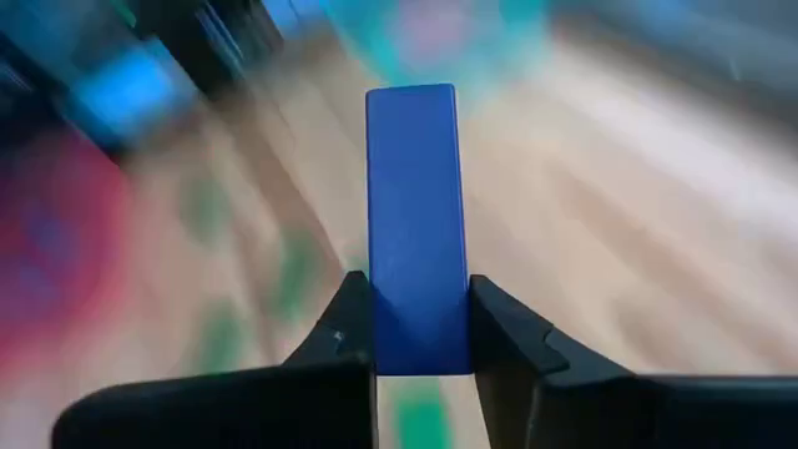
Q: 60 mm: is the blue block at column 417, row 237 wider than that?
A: no
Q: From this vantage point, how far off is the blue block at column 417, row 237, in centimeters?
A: 9.8 cm
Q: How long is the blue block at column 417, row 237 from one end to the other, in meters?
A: 0.072 m
